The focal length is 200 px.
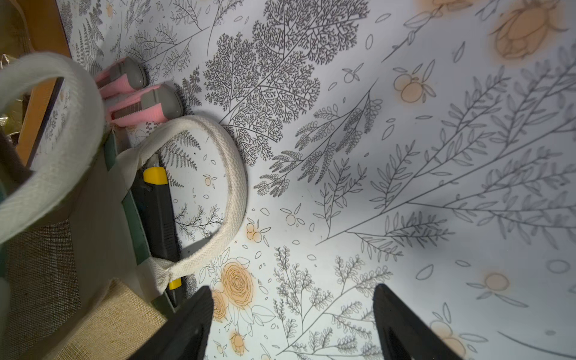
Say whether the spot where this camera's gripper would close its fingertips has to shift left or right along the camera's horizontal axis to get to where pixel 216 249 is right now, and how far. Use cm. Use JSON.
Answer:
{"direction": "left", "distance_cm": 6.9}

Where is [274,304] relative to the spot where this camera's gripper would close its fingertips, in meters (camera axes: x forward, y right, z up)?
(0.071, -0.014, -0.044)

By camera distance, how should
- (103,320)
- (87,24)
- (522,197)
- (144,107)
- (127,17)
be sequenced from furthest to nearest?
(87,24)
(127,17)
(144,107)
(103,320)
(522,197)

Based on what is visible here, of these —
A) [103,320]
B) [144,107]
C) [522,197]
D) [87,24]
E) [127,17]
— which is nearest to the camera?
[522,197]

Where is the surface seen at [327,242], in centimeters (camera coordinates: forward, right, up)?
(14.0, 2.5, -3.9)

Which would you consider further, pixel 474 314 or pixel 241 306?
pixel 241 306

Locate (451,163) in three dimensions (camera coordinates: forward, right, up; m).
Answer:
(0.103, 0.082, 0.009)

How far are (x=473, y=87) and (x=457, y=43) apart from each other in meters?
0.022

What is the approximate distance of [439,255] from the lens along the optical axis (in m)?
0.109

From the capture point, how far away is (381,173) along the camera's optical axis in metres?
0.119

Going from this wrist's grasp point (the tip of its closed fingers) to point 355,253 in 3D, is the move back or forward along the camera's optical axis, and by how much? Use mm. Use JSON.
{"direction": "forward", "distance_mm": 36}

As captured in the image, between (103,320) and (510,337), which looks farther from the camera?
(103,320)

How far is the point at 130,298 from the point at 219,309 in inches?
3.07

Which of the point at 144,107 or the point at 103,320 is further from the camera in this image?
the point at 144,107

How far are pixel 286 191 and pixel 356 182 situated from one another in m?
0.051

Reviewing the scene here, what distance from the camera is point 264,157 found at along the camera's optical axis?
16.0 cm

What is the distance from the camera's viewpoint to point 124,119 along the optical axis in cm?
23.6

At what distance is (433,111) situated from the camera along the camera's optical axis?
4.15 inches

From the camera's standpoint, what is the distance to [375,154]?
12.0cm

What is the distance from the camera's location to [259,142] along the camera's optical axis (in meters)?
0.161

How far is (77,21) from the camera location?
304 millimetres

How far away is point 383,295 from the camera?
8.2 cm

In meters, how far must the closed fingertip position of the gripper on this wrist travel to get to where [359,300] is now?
0.061

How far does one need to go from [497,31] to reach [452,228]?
3.48 inches

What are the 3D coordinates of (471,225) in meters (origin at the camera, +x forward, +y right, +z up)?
(0.101, 0.091, -0.021)

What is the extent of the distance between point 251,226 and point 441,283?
0.132m

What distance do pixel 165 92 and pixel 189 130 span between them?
3.9 centimetres
